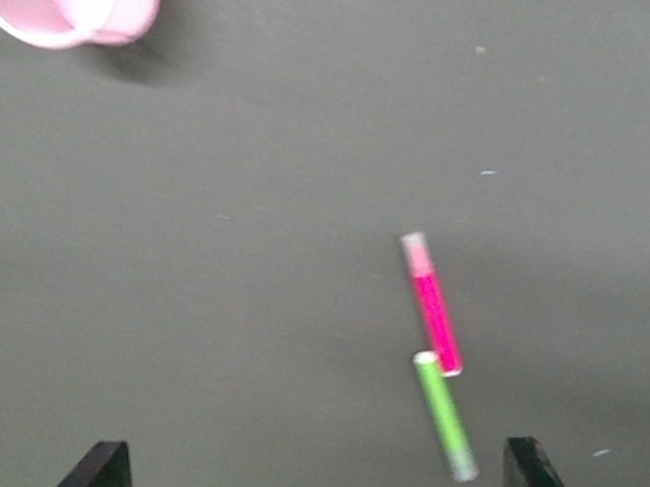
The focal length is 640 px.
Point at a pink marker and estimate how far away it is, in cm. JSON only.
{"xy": [423, 273], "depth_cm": 53.3}
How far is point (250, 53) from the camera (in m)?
0.496
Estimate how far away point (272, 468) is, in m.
0.595
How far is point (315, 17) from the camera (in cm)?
48.8
